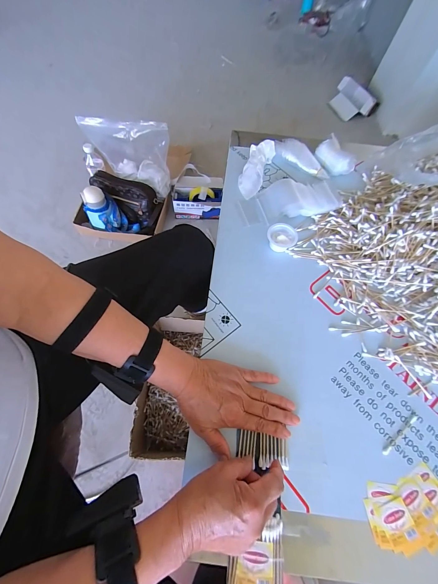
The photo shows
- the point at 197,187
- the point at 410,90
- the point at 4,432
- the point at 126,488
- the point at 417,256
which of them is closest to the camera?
the point at 4,432

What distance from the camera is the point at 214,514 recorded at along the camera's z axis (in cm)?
24.4

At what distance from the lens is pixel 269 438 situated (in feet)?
1.112

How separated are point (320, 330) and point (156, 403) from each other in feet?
1.666

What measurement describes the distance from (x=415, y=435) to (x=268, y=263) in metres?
0.336

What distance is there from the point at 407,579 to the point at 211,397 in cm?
29.7

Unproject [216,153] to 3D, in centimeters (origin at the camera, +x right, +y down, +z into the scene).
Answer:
(-1.0, -65.7, 117.8)

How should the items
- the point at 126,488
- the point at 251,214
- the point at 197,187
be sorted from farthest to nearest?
1. the point at 197,187
2. the point at 251,214
3. the point at 126,488

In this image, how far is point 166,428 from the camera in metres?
0.687

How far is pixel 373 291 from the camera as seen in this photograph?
17.00 inches

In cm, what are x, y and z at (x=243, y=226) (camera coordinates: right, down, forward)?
(4.9, -13.0, 49.5)

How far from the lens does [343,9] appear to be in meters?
1.683

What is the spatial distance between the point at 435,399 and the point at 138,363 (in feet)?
1.403

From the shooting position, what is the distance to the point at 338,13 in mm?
1710

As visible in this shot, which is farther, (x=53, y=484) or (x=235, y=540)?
(x=53, y=484)

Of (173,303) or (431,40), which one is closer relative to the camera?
(173,303)

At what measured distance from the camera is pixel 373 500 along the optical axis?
314mm

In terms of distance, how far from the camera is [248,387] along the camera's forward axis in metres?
0.350

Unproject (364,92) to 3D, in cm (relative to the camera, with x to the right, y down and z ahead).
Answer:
(80.8, -111.0, 138.5)

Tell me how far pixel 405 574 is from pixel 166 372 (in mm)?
358

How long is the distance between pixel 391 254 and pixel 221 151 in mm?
1001

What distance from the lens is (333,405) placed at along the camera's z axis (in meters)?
0.362

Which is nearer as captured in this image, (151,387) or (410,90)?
(151,387)
